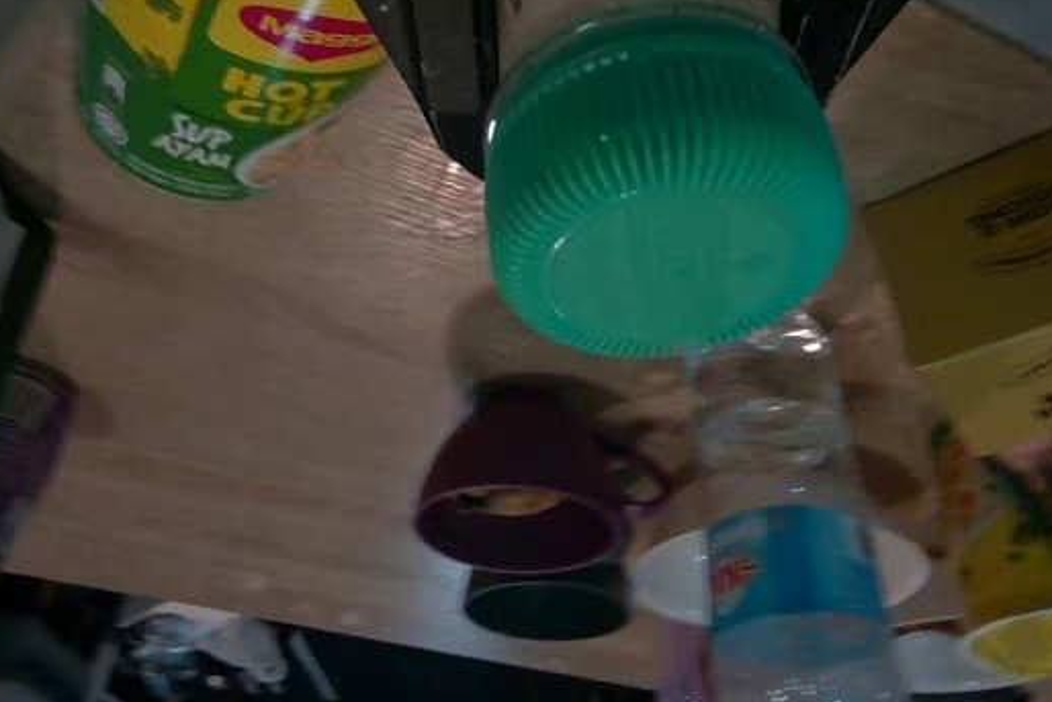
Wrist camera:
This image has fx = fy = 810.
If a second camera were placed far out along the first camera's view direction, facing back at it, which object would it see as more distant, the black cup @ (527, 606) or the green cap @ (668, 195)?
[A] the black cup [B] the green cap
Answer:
B
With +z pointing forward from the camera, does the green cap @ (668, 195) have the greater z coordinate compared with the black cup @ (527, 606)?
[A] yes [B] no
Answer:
B
